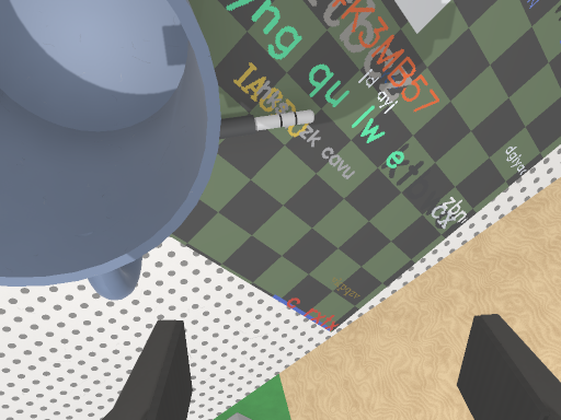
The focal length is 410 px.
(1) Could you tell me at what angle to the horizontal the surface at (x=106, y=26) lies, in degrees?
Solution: 0
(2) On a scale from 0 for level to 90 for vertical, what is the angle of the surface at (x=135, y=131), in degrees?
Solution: 90
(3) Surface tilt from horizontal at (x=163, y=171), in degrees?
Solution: 90
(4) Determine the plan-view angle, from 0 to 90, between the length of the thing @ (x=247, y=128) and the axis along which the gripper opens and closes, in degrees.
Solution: 4
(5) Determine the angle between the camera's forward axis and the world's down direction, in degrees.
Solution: 35
